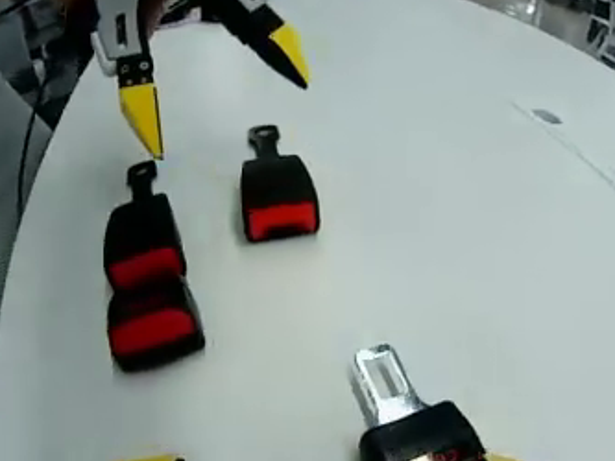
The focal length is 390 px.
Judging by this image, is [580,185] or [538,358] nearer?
[538,358]

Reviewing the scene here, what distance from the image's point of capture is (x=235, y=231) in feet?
0.953

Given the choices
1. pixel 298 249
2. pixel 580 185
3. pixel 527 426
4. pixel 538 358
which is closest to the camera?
pixel 527 426

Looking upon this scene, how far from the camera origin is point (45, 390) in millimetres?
188

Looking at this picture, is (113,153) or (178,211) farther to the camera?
(113,153)

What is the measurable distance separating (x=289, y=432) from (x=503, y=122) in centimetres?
45.4

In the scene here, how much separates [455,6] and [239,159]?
1.084 meters

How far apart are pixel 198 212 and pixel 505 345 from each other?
0.245 metres

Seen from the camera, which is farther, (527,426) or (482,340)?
(482,340)

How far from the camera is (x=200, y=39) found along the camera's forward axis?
0.749m

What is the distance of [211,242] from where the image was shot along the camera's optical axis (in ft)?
0.923

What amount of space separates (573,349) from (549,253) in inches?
3.69

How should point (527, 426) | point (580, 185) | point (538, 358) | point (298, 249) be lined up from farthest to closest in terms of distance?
point (580, 185) > point (298, 249) > point (538, 358) > point (527, 426)

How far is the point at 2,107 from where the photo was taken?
0.381 meters

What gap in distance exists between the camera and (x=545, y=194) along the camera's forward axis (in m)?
0.342

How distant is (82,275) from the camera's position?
0.850 ft

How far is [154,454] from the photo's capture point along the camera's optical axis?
16.4cm

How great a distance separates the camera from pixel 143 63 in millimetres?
223

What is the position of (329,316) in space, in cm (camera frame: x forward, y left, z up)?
(23.1, -1.3, -5.1)

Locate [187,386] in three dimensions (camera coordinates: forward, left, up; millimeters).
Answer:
(195, 67, -83)

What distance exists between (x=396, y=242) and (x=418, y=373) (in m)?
0.107

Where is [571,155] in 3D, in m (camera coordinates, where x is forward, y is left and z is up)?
(0.415, -0.333, 0.111)

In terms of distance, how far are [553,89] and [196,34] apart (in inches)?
29.05
